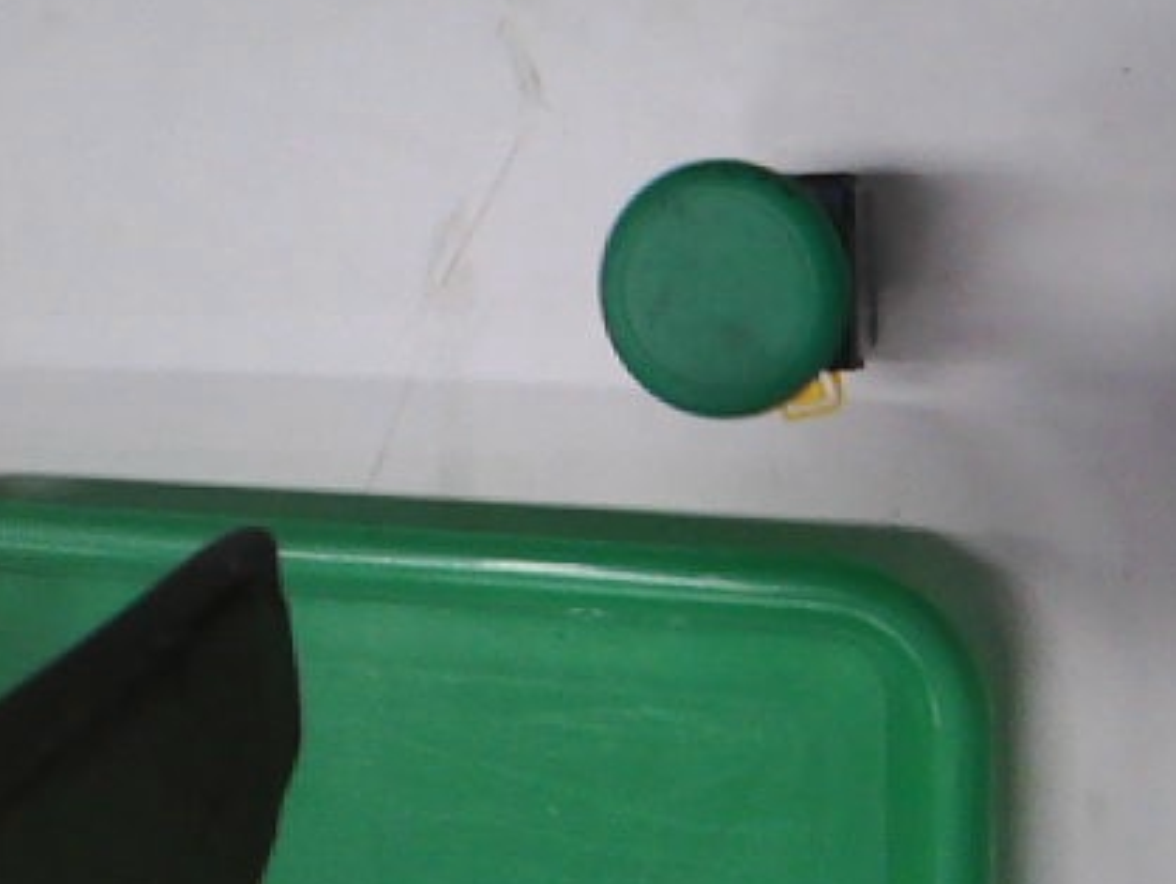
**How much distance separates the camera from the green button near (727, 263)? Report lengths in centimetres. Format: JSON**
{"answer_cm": 20.9}

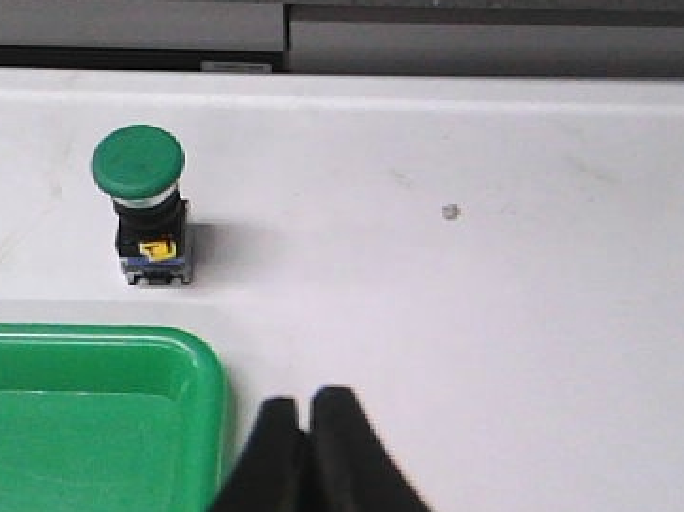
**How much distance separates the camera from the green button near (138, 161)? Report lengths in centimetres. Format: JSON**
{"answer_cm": 38.7}

